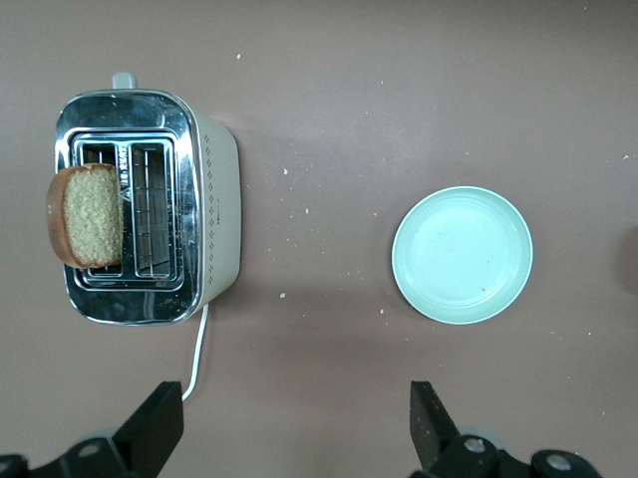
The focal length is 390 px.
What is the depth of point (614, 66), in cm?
52.8
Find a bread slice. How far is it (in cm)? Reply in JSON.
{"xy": [83, 198], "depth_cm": 37.3}
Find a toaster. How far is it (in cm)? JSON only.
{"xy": [173, 158], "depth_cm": 38.8}
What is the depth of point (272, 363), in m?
0.598
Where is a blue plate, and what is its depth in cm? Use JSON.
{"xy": [462, 248], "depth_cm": 56.0}
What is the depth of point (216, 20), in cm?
54.7
